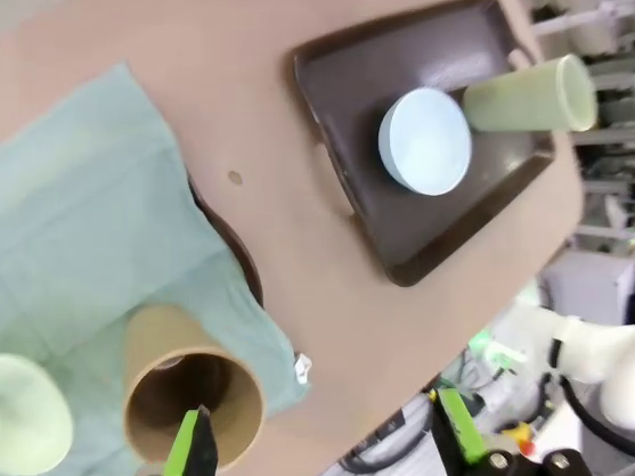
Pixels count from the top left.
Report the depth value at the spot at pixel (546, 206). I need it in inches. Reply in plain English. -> I'd estimate 24.0 in.
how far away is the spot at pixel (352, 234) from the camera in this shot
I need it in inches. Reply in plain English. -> Somewhere near 18.5 in.
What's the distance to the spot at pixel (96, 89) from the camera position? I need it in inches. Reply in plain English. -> 12.0 in from the camera.
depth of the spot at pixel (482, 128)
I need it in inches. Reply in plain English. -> Around 19.1 in.
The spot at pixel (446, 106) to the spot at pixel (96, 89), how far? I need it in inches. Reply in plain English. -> They're about 13.8 in apart.
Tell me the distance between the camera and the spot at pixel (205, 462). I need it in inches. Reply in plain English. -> The depth is 4.5 in.
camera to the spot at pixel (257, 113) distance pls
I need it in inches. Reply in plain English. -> The camera is 15.6 in from the spot at pixel (257, 113).
